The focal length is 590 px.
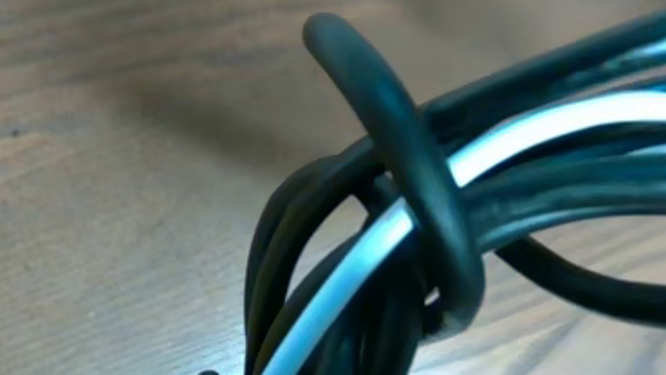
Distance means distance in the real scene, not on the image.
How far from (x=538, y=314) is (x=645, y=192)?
24.4 centimetres

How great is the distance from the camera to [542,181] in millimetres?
72

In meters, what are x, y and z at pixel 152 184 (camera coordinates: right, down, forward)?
(-0.085, -0.001, 0.269)

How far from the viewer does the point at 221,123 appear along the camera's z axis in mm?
277

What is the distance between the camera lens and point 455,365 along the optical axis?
28.7 centimetres

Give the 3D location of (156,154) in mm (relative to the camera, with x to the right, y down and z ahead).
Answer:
(-83, -16, 271)

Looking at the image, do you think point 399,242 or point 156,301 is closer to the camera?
point 399,242

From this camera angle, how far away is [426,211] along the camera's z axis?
0.068 m

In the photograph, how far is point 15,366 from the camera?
0.828 feet

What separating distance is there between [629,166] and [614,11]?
0.286 m

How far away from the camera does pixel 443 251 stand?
2.74 inches

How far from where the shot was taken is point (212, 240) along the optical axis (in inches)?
10.71

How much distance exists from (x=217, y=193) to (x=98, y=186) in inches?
2.17

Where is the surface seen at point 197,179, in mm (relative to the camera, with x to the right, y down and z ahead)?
(-64, -4, 273)

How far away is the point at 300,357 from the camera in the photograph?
0.073m

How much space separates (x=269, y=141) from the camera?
281 millimetres

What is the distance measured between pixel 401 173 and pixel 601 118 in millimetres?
27

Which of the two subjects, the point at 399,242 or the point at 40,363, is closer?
the point at 399,242

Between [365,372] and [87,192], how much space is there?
0.728 ft

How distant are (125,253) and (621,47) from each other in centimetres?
23.6
